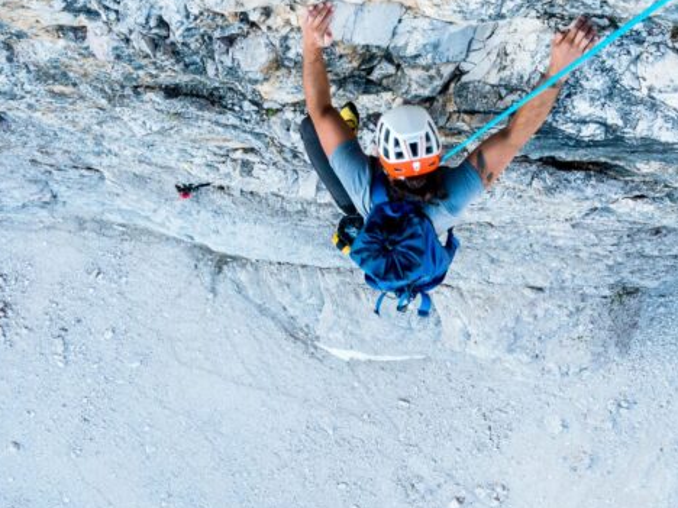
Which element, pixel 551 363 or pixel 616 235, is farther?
pixel 551 363

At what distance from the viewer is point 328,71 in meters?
3.93

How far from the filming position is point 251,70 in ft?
12.9

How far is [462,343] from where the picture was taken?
7.41 meters

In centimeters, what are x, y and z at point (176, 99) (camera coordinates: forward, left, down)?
(452, 104, -99)

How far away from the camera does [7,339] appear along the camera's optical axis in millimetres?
7512

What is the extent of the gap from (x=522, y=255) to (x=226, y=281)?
298cm

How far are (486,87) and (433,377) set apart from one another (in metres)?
4.40

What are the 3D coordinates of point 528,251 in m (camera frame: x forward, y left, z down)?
(6.45, -1.64, -0.03)

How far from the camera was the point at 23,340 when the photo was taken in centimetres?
753

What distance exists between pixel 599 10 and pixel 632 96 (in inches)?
24.3

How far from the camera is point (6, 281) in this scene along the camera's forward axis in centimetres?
752

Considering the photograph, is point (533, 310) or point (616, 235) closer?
point (616, 235)

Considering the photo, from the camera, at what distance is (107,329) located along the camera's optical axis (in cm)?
753

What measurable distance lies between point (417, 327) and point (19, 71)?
452cm

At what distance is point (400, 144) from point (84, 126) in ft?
9.59

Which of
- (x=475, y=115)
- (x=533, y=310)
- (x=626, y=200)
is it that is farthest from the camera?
(x=533, y=310)

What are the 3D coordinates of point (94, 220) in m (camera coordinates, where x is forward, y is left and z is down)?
(7.50, 2.60, -0.35)

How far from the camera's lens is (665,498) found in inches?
296

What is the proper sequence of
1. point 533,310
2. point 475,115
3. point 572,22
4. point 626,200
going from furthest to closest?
point 533,310 > point 626,200 > point 475,115 > point 572,22

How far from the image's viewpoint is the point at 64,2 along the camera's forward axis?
357 centimetres

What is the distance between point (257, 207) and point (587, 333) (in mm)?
3448
